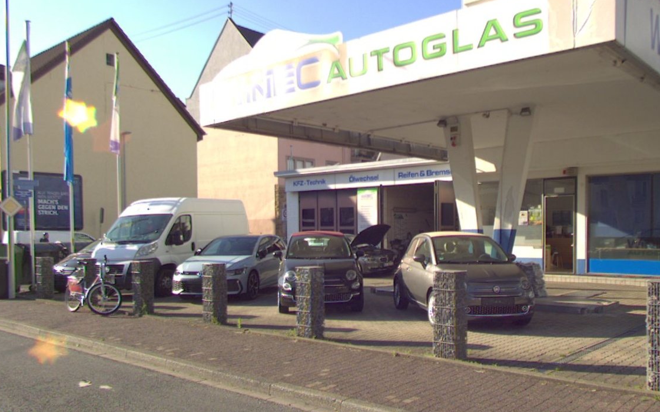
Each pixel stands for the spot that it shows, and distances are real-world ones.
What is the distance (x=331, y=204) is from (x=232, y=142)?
75.3 feet

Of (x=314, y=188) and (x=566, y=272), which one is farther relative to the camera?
(x=314, y=188)

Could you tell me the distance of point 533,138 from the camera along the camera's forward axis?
39.3ft

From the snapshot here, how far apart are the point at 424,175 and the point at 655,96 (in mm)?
10304

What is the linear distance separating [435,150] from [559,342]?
1107 centimetres

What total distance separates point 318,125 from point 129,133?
922 inches

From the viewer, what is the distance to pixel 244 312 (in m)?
11.3

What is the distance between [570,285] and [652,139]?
4.18 meters

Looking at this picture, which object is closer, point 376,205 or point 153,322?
point 153,322

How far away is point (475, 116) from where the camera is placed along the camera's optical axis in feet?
43.1

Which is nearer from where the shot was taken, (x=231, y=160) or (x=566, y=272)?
(x=566, y=272)

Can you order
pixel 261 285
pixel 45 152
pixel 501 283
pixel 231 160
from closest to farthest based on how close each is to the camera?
pixel 501 283, pixel 261 285, pixel 45 152, pixel 231 160

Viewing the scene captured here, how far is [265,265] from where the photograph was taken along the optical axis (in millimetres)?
13973

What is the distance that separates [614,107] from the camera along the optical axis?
12093mm

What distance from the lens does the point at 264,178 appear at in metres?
43.0

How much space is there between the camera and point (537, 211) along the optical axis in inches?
695

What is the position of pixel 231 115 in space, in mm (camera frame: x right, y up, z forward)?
(-1855, 1652, 11295)

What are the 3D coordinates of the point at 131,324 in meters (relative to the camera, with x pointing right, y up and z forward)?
(-3.51, -2.04, 10.45)

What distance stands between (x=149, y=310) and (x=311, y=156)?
33712 mm

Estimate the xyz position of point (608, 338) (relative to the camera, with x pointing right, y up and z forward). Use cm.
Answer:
(386, -178, 789)

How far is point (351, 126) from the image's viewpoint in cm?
1420

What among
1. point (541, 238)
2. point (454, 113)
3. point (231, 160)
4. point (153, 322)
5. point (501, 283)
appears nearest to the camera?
point (501, 283)

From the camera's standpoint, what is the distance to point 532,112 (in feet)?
38.7
